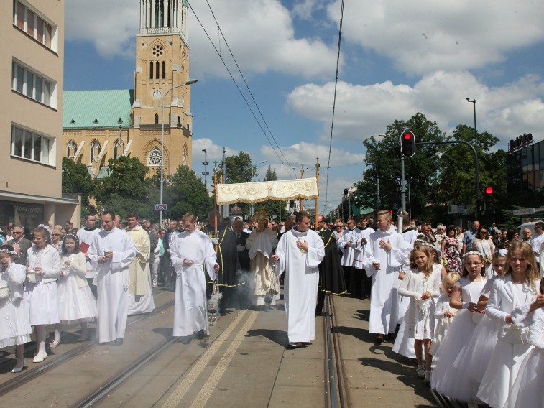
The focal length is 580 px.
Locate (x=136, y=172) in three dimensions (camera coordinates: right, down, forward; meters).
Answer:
(-14.45, -3.34, 62.29)

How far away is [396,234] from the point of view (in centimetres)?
889

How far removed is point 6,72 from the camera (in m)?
22.7

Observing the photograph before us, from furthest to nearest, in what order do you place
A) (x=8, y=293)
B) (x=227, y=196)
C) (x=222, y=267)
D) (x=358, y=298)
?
(x=227, y=196), (x=358, y=298), (x=222, y=267), (x=8, y=293)

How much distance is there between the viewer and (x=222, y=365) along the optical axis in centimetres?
719

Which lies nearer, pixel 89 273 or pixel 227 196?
pixel 89 273

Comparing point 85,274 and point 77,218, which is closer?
point 85,274

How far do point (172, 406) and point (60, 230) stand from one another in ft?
27.8

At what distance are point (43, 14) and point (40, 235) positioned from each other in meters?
21.2

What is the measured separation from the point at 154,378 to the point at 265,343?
7.91 ft

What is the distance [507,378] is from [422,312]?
1832mm

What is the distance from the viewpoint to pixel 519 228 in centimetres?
1455

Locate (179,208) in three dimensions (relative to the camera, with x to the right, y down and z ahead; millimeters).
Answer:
(-8960, 451, 56336)

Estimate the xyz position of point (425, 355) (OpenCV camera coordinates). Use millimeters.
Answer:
(1742, 1722, 6659)

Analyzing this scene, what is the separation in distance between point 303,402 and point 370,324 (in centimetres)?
309

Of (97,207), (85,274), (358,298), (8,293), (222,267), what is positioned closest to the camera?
(8,293)

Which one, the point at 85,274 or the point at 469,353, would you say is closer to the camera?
the point at 469,353

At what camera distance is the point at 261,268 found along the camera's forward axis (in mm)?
13178

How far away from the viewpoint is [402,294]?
6.84 metres

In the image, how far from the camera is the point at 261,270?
43.2 feet

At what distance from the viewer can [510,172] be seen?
47814 millimetres

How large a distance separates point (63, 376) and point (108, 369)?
0.54 m

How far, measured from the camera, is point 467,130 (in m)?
60.3
